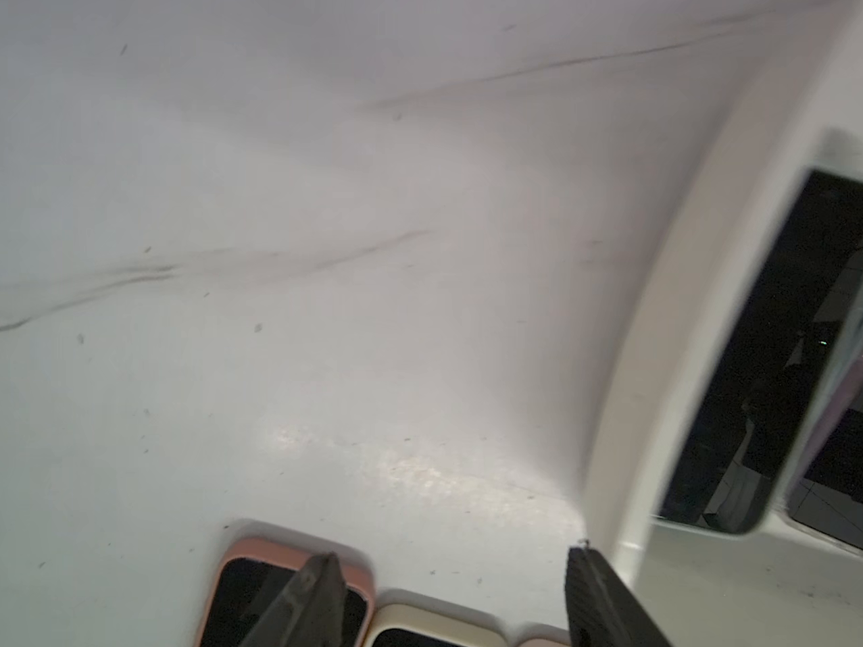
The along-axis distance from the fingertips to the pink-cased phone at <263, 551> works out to 7.8 centimetres.
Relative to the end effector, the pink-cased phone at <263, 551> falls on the left.
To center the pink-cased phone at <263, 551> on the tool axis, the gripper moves 7.9 centimetres to the left and 10.0 centimetres down.
